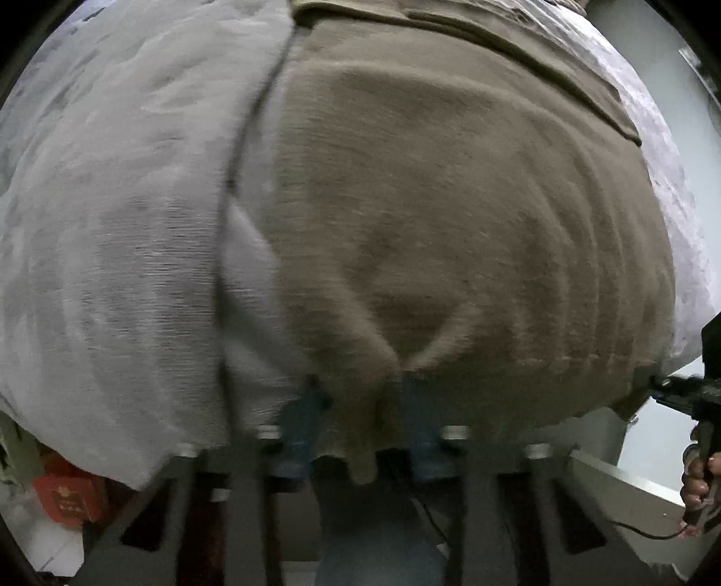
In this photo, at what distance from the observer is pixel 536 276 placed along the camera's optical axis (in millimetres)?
126

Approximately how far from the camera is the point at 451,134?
0.118 m

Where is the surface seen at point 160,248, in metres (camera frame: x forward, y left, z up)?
(0.091, 0.084, 0.024)

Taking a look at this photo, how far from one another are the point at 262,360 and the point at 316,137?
10.2 cm

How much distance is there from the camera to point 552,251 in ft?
0.408

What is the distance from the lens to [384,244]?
0.374 feet

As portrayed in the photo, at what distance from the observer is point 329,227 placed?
11.1 centimetres

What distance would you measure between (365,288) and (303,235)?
0.033 meters

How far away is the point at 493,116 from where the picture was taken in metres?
0.121

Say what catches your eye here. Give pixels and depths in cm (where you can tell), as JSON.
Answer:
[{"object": "grey fleece blanket", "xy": [112, 225]}, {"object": "olive-brown knit sweater", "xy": [450, 203], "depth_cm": 11.7}, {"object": "red box", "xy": [67, 496]}]

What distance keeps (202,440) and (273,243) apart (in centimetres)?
9.6

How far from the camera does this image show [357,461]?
11.6cm

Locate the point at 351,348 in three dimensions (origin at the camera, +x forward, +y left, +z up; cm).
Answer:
(11.1, 0.4, -1.7)

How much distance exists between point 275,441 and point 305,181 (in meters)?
0.102

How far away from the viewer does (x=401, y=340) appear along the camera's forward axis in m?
0.118
